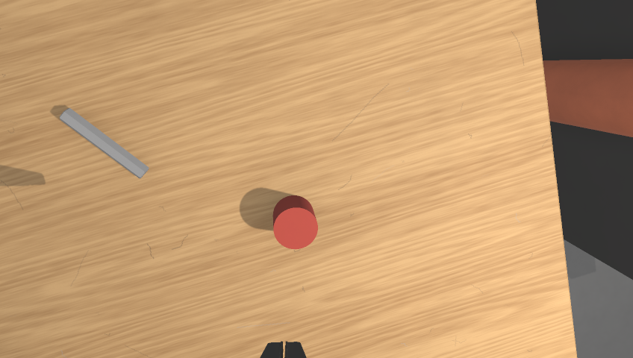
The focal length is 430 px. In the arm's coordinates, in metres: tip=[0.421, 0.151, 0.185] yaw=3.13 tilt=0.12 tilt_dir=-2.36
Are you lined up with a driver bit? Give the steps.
Driver bit: at (104, 142)
Going straight down, the gripper lands at: (277, 235)
Offset right in the image ≈ -0.098 m
Offset up in the image ≈ 0.057 m
Image right, in the arm's axes = (cos(yaw), sin(yaw)) = (cos(3.13), sin(3.13)) = (-1.000, 0.012)
Image up, in the arm's axes = (-sin(yaw), cos(yaw)) = (-0.012, -1.000)
Move = offset right * image right + offset up * image up = -0.098 * (-1.000, 0.012) + 0.057 * (-0.012, -1.000) = (0.097, -0.058) m
Target = tip + move = (0.421, 0.151) + (0.097, -0.058) = (0.518, 0.093) m
Length of the move = sqrt(0.097^2 + (-0.058)^2) = 0.113 m
Lined up (within 0.02 m)? 0.113 >= 0.02, so no
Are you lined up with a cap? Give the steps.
Cap: at (294, 222)
Going straight down, the gripper lands at: (277, 235)
Offset right in the image ≈ 0.010 m
Offset up in the image ≈ 0.008 m
Image right, in the arm's axes = (cos(yaw), sin(yaw)) = (cos(3.13), sin(3.13)) = (-1.000, 0.012)
Image up, in the arm's axes = (-sin(yaw), cos(yaw)) = (-0.012, -1.000)
Move = offset right * image right + offset up * image up = 0.010 * (-1.000, 0.012) + 0.008 * (-0.012, -1.000) = (-0.010, -0.008) m
Target = tip + move = (0.421, 0.151) + (-0.010, -0.008) = (0.411, 0.143) m
Length of the move = sqrt((-0.010)^2 + (-0.008)^2) = 0.013 m
Lined up (within 0.02 m)? 0.013 < 0.02, so yes
